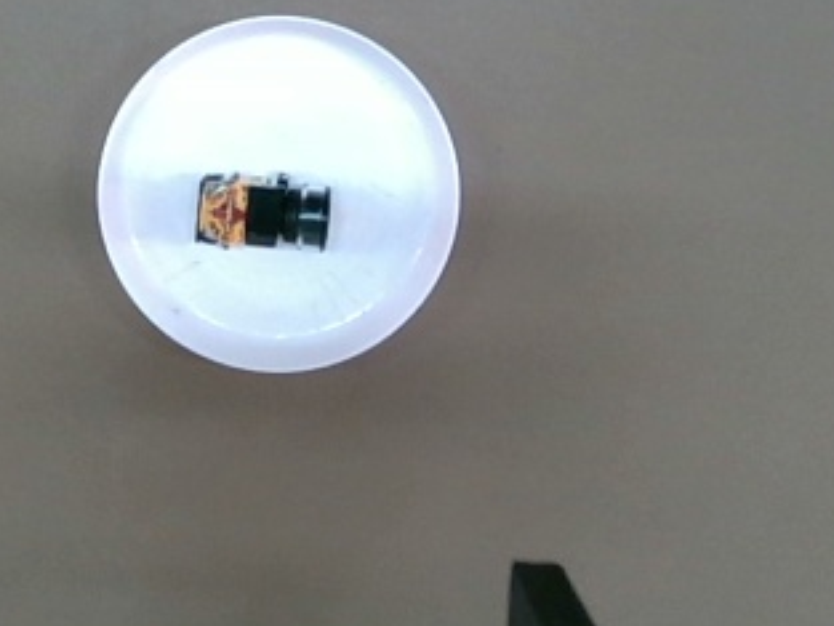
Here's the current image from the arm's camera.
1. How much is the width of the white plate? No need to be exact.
My estimate is 18 cm.
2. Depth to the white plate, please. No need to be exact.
54 cm, roughly.
